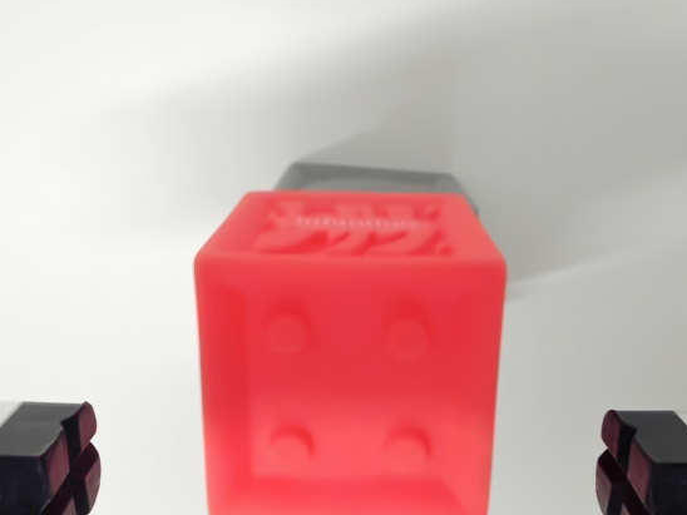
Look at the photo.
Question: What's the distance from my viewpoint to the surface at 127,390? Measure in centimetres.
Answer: Around 24cm.

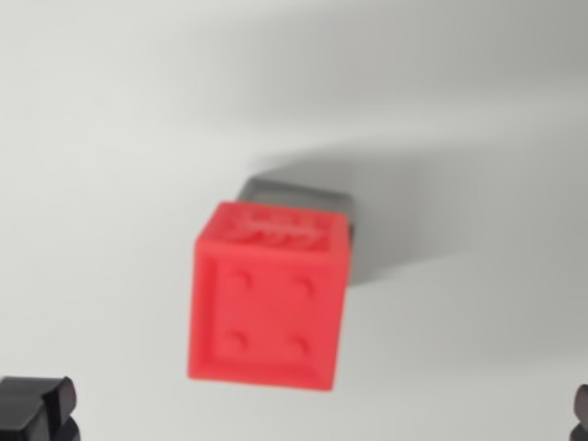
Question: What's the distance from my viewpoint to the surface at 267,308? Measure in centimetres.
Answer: Around 23cm.

